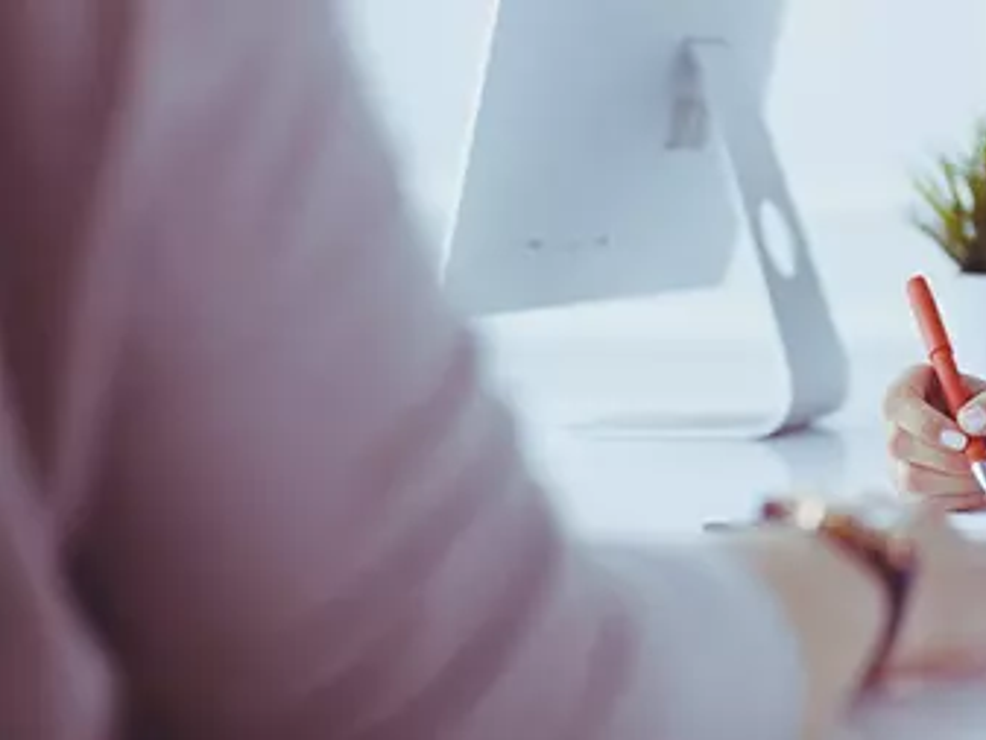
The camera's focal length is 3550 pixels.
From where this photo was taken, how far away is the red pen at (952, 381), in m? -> 2.093m.
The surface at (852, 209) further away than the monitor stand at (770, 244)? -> Yes.
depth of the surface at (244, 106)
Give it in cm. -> 119.9cm.
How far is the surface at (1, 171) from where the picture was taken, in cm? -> 118.8cm.
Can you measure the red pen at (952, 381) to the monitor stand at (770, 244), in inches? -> 17.1in.
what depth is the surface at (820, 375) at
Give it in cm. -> 244.0cm.
